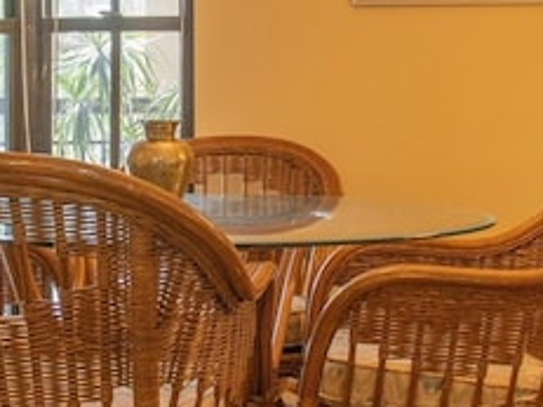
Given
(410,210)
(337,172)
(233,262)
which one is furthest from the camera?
(337,172)

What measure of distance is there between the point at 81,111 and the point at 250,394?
1.56 m

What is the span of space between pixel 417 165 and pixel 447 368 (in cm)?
140

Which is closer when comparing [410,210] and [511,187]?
[410,210]

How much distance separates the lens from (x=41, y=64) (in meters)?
3.07

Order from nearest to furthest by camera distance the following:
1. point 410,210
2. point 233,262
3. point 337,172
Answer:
point 233,262 < point 410,210 < point 337,172

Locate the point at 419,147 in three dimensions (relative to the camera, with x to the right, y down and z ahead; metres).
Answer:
(0.42, -0.16, 3.13)

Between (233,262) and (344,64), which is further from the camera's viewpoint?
(344,64)

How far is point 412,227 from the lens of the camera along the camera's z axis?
1.83 meters

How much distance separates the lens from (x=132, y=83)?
125 inches

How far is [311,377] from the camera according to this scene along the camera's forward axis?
5.91ft

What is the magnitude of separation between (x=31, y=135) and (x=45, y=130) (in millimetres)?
48

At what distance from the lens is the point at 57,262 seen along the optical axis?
4.41 ft

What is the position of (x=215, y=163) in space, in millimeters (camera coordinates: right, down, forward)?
(-153, -108, 2881)

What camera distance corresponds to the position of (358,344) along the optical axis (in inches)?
74.0

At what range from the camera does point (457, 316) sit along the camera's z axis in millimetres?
1764

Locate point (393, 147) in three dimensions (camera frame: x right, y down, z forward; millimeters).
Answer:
(347, -164, 3129)

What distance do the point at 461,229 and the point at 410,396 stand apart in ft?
0.95

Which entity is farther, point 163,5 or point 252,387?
point 163,5

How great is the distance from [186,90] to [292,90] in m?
0.32

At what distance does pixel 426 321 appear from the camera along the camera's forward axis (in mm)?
1768

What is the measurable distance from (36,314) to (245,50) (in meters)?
1.93

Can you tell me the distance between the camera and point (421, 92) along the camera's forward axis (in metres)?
3.12
